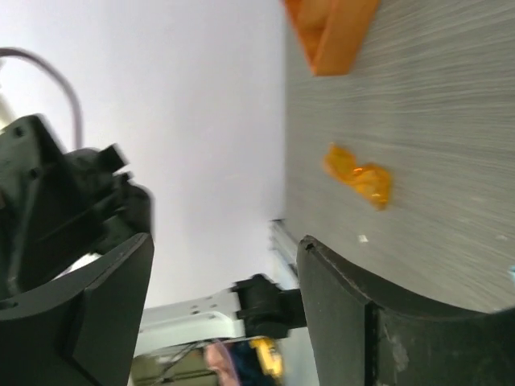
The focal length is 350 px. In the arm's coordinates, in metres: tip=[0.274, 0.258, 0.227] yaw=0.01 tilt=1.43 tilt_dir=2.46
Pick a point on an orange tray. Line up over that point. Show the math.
Orange tray: pixel (331, 22)
Going straight down, the gripper lands: right of the picture
Error right in the picture ≈ -0.251 m
Error up in the picture ≈ 0.168 m
Picture right, in the arm's axes = (cos(yaw), sin(yaw)) = (cos(0.01), sin(0.01)) = (1.000, 0.010)
Picture up, in the arm's axes = (-sin(yaw), cos(yaw)) = (-0.010, 1.000)
Move = error right × picture right + error up × picture up = -0.251 × (1.000, 0.010) + 0.168 × (-0.010, 1.000) = (-0.253, 0.165) m
New position = tip + move = (0.274, 0.258) + (-0.253, 0.165) = (0.021, 0.423) m
Length of the move = √((-0.253)² + 0.165²) = 0.302 m
Lined up before the move (within 0.02 m)? 0.302 ≥ 0.02, so no
